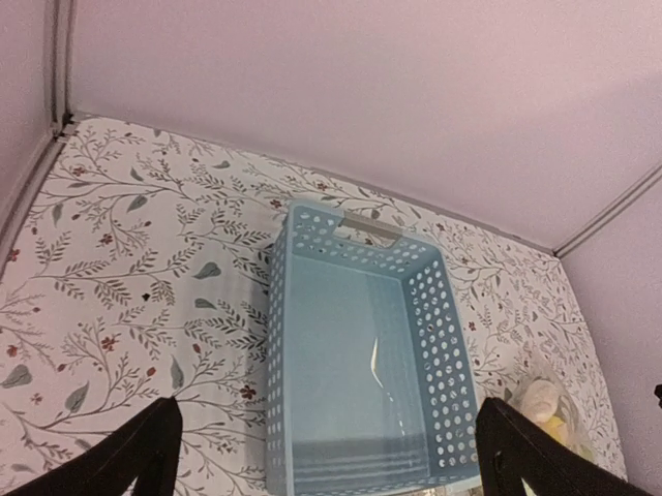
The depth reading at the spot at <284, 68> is 41.7 cm.
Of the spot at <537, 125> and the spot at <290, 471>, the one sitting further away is the spot at <537, 125>.
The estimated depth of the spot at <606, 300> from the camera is 72.6 cm.
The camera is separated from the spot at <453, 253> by 59.2 cm.
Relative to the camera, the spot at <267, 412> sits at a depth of 29.0 cm.
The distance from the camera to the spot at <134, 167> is 39.0 cm.
